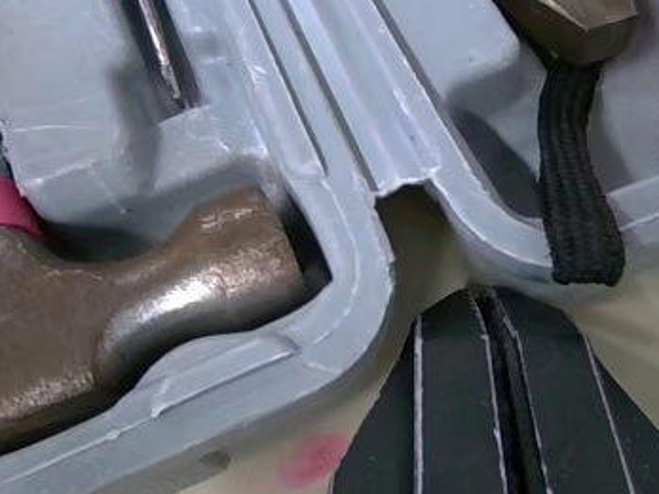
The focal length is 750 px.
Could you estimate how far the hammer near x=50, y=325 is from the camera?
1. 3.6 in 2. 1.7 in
1
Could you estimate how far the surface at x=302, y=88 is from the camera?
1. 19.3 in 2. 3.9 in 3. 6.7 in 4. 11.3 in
2
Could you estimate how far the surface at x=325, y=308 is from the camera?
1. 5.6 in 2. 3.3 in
2
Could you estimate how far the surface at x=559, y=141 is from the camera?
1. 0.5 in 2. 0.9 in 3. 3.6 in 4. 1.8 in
3
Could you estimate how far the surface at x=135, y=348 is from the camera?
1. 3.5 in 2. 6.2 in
1
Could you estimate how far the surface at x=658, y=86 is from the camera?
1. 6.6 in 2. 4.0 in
2
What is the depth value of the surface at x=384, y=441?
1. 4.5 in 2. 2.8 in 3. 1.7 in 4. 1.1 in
2
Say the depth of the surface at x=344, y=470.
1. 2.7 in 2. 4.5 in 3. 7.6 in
1
